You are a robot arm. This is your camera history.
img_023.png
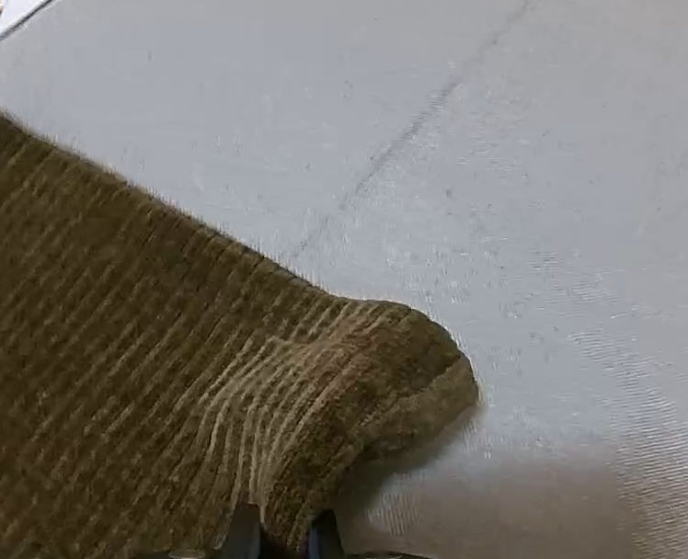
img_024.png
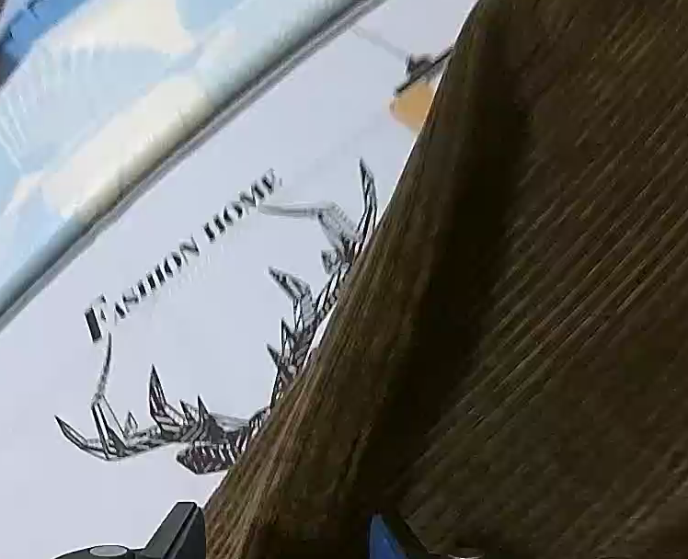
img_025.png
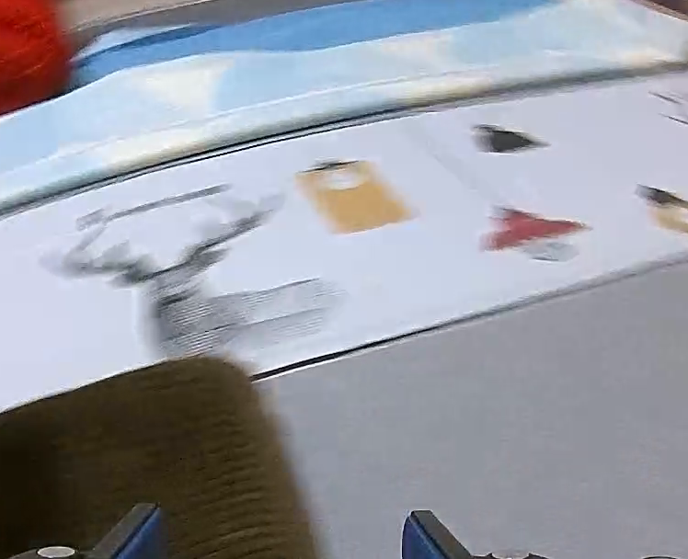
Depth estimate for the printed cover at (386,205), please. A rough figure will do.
54 cm
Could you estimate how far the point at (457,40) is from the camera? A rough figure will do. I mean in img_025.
90 cm
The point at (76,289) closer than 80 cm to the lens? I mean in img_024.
yep
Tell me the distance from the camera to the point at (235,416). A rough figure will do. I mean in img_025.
31 cm
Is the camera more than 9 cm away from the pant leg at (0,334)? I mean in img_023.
yep
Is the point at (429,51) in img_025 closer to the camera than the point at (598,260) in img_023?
nope
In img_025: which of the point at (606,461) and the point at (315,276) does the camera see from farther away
the point at (315,276)
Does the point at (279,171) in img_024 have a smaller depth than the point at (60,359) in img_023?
nope
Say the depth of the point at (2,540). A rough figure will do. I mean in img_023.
15 cm
